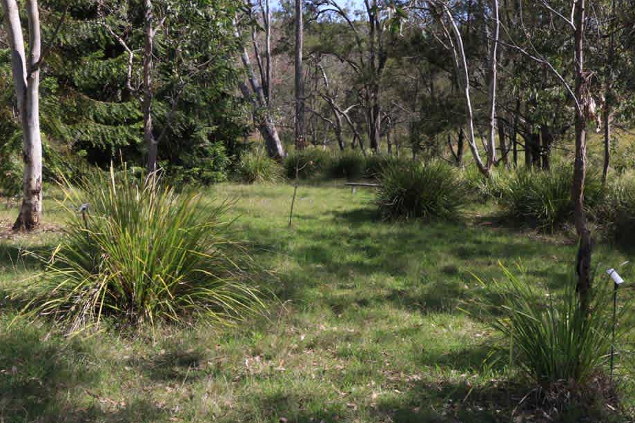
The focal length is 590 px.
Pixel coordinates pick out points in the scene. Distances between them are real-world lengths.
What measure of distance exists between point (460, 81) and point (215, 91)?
7073mm

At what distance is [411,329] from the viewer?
18.4 ft

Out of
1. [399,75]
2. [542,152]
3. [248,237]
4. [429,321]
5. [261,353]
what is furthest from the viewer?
[399,75]

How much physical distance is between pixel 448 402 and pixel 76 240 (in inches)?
142

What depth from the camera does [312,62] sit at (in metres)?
29.6

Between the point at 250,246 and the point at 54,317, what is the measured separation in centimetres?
343

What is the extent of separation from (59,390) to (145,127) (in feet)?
19.8

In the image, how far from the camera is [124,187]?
18.7 ft

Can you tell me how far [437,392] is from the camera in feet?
14.2

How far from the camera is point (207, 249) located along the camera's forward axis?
5684mm

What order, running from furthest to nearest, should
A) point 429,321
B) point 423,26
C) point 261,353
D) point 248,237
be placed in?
point 423,26 → point 248,237 → point 429,321 → point 261,353

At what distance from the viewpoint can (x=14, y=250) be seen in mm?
7283

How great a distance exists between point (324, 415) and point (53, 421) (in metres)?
1.72

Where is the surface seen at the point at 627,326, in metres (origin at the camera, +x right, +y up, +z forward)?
(2.65, -0.99, 5.05)

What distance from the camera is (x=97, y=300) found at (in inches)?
207

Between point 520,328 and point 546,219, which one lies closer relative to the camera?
point 520,328

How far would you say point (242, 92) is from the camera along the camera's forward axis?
21.1 meters

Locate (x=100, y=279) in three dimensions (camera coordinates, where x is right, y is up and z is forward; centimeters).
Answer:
(-188, -59, 506)

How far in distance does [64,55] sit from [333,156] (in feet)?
29.6

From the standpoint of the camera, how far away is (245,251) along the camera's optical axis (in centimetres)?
715

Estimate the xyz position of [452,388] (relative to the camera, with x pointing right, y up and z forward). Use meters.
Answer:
(1.00, -1.32, 4.38)

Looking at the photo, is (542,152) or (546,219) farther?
(542,152)

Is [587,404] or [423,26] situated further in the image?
[423,26]
